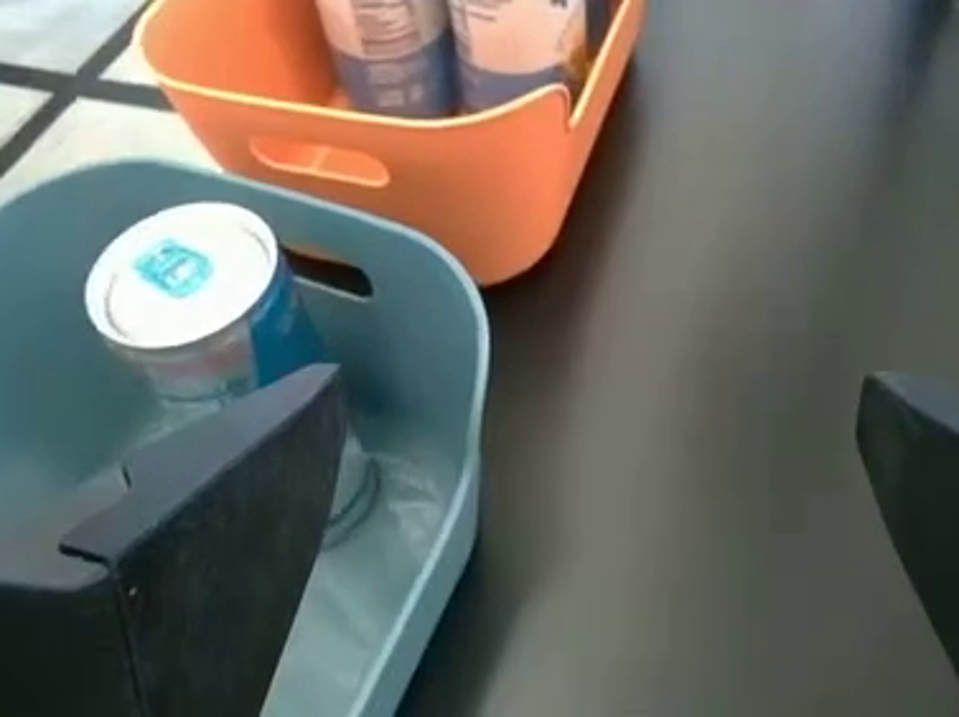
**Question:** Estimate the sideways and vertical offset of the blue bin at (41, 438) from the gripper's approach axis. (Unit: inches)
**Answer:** The sideways and vertical offset from the gripper's axis to the blue bin at (41, 438) is 8.0 inches to the left and 4.6 inches down.

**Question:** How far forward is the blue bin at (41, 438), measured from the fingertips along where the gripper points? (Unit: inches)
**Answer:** Along the gripper's pointing direction, the blue bin at (41, 438) lies ahead of the fingertips by 7.1 inches.

